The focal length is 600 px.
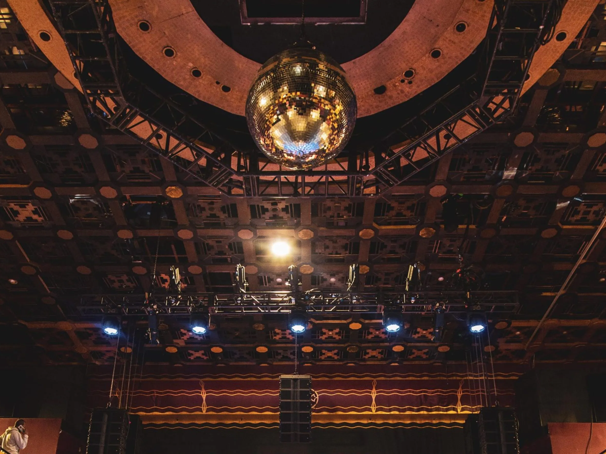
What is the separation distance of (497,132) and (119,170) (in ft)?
15.9

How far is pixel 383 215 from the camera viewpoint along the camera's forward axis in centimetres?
856

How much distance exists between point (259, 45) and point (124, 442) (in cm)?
693

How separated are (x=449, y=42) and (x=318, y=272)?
4.43 metres

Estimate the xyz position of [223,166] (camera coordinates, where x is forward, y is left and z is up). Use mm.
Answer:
(6602, 878, 670)

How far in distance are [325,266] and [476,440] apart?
3.87 meters

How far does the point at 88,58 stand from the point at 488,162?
497 centimetres

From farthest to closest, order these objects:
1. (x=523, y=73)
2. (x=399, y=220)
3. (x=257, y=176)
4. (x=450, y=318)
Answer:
(x=450, y=318), (x=399, y=220), (x=257, y=176), (x=523, y=73)

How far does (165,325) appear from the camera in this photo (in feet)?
34.2

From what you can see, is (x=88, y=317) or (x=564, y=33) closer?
(x=564, y=33)

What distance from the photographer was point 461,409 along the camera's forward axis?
36.4 feet

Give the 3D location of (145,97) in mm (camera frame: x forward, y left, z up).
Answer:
(6314, 1671, 1369)

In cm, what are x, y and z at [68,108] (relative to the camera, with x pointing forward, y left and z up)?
(717, 283, 143)

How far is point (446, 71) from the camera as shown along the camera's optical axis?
6.30m

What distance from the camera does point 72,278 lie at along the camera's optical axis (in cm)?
956

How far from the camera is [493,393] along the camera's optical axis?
11.0 m

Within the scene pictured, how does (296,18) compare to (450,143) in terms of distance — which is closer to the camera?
(296,18)

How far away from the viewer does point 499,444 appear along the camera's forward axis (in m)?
9.53

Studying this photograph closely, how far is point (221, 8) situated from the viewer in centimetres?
594

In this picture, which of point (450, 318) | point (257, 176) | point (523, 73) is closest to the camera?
point (523, 73)

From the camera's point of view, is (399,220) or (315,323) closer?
(399,220)

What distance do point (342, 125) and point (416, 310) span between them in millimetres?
5658

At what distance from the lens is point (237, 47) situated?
20.5 ft
